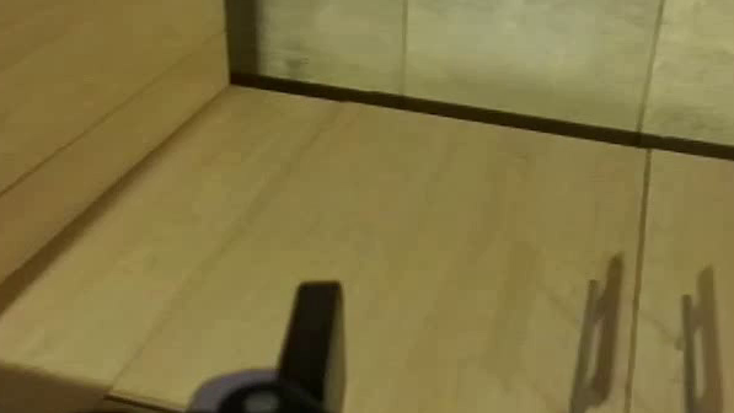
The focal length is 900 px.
Q1. Depth of point (x=454, y=191) from the viewer, in cm? Number only.
A1. 104.0

Q2. Point (x=177, y=68): less than 60 centimetres from camera? Reply YES or NO.
A2. NO

Q3. How far does point (x=304, y=268) lie from the point of view of this shot, in cm? Number only.
A3. 90.4

Q4. Relative to point (x=144, y=379), how far back does point (x=594, y=52) sit, in cm? Number only.
A4. 45.0

Q5. Point (x=126, y=74) and point (x=363, y=101): which of them is farther from the lens?
A5. point (x=363, y=101)

